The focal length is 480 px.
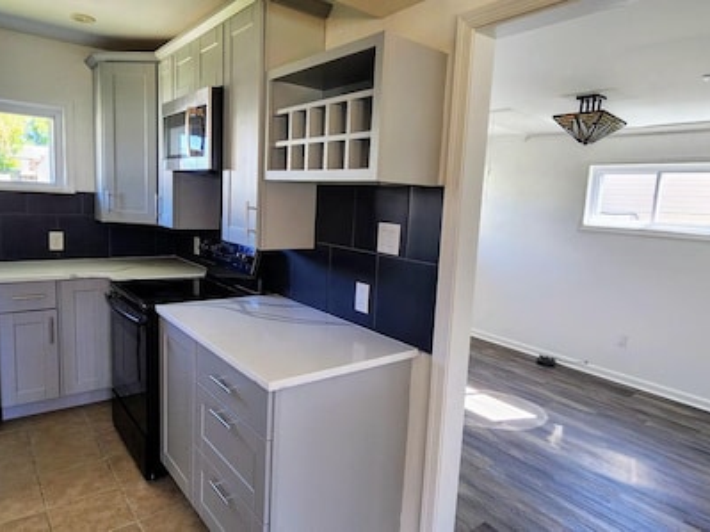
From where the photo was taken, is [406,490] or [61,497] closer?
[406,490]

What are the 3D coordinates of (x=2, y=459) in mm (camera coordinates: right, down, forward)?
(-1817, 1000, 2481)

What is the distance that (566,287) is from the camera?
461cm

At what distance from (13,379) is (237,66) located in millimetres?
2240

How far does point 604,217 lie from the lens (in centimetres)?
441

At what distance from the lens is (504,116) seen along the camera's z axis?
401 cm

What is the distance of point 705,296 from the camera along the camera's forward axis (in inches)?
147

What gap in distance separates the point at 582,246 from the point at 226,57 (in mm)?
3601

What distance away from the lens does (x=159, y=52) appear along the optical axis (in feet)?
9.41

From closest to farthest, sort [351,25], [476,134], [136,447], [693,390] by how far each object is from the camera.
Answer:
[476,134], [351,25], [136,447], [693,390]

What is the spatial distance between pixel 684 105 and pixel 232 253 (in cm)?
307

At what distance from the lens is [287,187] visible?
2.11 m

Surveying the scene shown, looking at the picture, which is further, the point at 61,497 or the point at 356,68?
the point at 61,497

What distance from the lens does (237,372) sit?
1620 millimetres

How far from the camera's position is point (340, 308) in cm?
215

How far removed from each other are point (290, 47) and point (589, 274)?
3551 millimetres

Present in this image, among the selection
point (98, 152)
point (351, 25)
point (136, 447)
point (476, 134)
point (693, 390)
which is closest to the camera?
point (476, 134)

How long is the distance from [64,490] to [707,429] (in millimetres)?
3991

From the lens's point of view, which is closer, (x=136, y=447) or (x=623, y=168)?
(x=136, y=447)

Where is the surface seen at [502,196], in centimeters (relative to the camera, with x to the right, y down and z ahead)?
(158, -74, 516)

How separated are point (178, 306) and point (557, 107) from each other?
2.95m

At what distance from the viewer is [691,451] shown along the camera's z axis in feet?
9.98

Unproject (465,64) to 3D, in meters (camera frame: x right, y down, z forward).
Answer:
(0.36, -0.65, 1.56)
